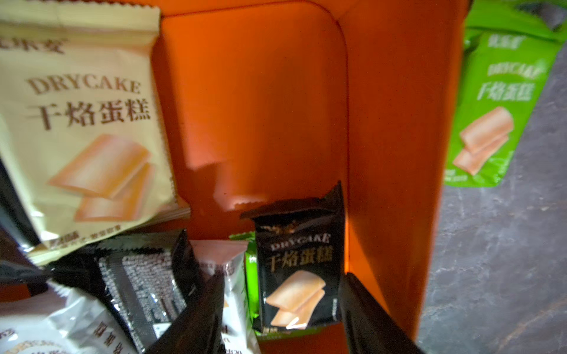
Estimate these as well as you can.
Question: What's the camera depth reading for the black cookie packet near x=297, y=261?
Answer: 9.4 centimeters.

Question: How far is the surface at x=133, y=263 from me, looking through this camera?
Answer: 8.4 centimeters.

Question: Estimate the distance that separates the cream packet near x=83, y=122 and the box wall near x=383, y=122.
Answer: 10.4 centimeters.

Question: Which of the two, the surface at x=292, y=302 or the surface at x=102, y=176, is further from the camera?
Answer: The surface at x=292, y=302.

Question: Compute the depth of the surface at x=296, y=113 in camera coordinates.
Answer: 9.7 centimeters.

